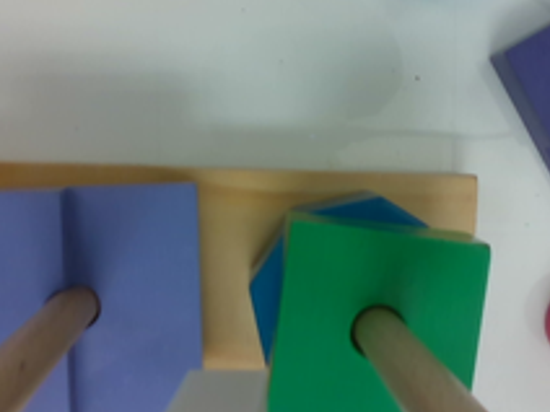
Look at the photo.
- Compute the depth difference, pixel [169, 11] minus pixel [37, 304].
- 5.2 cm
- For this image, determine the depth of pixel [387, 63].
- 30.5 cm
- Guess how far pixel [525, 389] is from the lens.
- 31.9 cm
